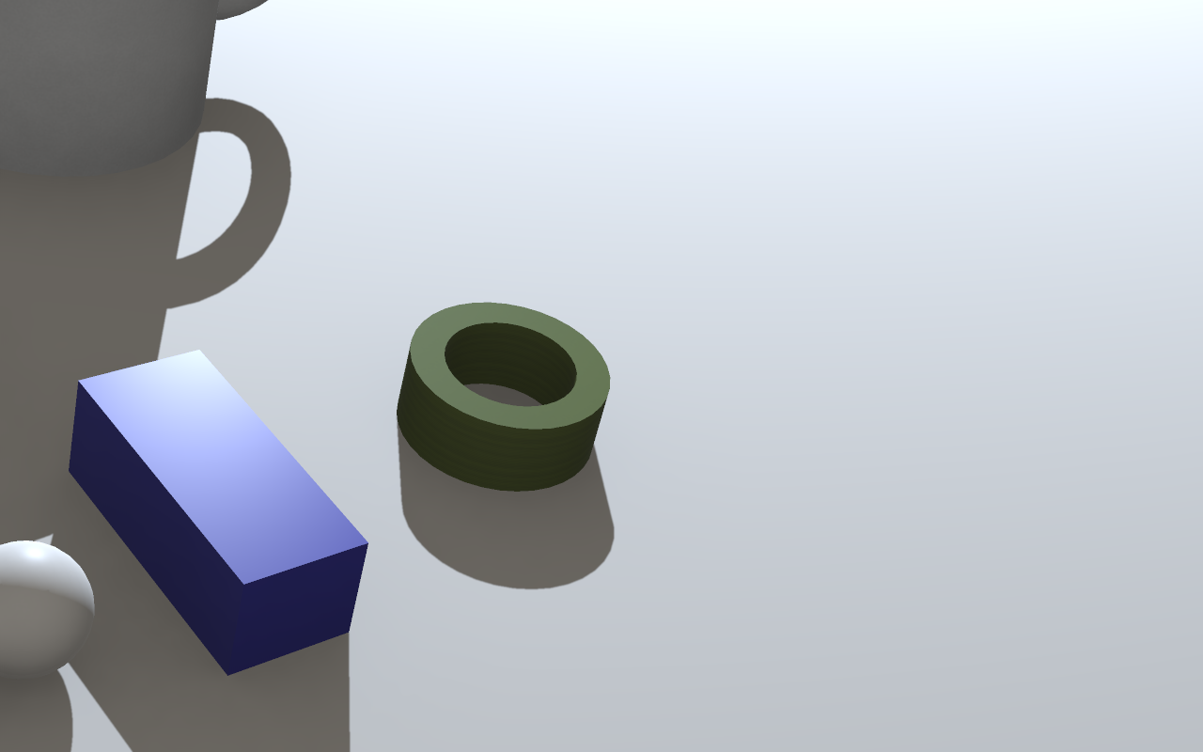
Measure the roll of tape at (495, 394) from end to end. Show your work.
Physical span: about 4.7 cm
Endpoints: (405, 369), (599, 424)
Span in pixels = sqrt((599 - 405)^2 + (424 - 369)^2) = 202 px
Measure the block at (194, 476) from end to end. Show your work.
Physical span: about 7.5 cm
Endpoints: (113, 371), (323, 641)
Span in pixels = sqrt((323 - 113)^2 + (641 - 371)^2) = 342 px
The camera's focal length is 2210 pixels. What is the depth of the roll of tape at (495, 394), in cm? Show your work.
Distance = focal length * physical span / span in pixels = 2210 * 4.7 / 202 = 51.4 cm
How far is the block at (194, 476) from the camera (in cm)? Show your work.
Distance = focal length * physical span / span in pixels = 2210 * 7.5 / 342 = 48.5 cm
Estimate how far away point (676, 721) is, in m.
0.47
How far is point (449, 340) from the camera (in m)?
0.53
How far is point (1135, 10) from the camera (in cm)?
81.4
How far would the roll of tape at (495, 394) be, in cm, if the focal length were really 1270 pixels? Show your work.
Distance = focal length * physical span / span in pixels = 1270 * 4.7 / 202 = 29.5 cm
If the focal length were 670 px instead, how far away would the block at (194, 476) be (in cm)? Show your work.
Distance = focal length * physical span / span in pixels = 670 * 7.5 / 342 = 14.7 cm
